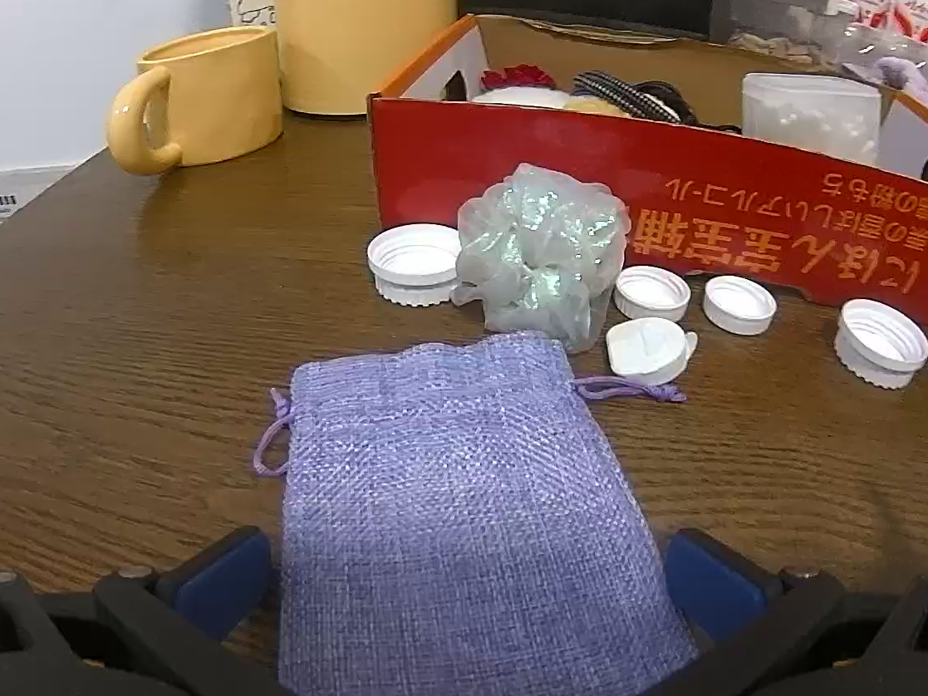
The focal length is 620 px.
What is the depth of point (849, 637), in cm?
7.9
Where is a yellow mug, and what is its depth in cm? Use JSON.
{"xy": [202, 100], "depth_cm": 32.9}
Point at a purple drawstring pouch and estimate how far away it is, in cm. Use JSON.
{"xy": [459, 487], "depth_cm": 16.6}
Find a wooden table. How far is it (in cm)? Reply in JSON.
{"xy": [61, 345], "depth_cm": 22.2}
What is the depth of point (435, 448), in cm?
17.4
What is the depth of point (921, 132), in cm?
31.2
